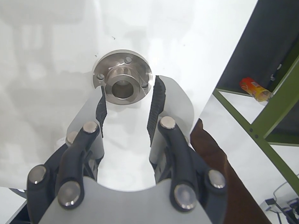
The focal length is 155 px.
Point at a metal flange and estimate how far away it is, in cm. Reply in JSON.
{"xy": [122, 87], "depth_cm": 13.0}
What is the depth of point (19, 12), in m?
0.115
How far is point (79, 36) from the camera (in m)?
0.127
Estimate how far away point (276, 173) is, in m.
1.436
